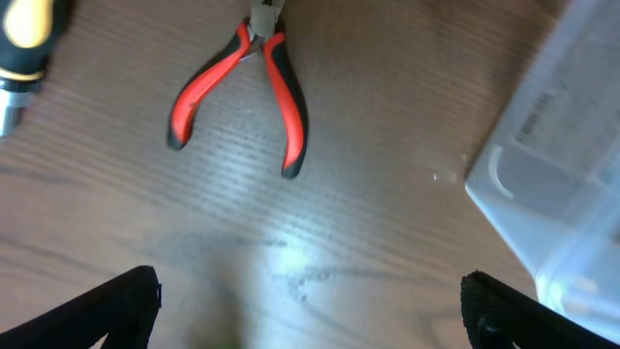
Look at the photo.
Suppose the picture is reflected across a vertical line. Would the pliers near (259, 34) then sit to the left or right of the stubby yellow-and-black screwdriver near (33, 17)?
left
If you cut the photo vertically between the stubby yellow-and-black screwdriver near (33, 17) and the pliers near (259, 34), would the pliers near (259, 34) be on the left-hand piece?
no
